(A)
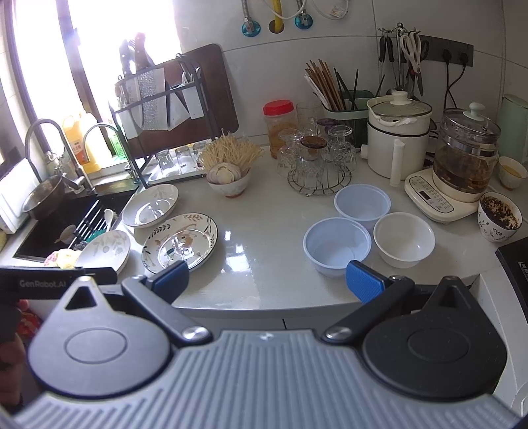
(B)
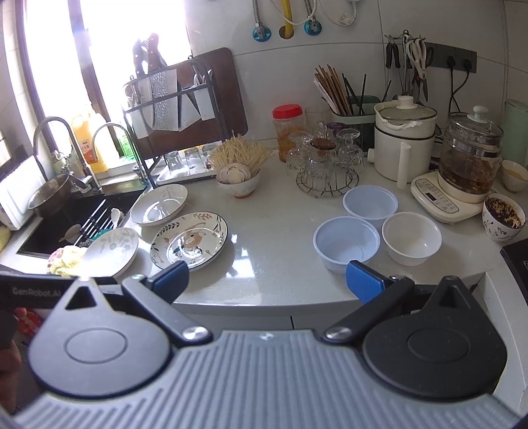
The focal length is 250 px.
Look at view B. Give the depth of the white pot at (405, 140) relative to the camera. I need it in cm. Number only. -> 50
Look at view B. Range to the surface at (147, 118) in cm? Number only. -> 63
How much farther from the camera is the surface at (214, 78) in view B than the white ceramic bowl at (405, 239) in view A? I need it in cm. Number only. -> 20
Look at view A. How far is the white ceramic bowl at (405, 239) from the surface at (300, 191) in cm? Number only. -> 28
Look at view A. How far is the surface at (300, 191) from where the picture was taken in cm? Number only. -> 60
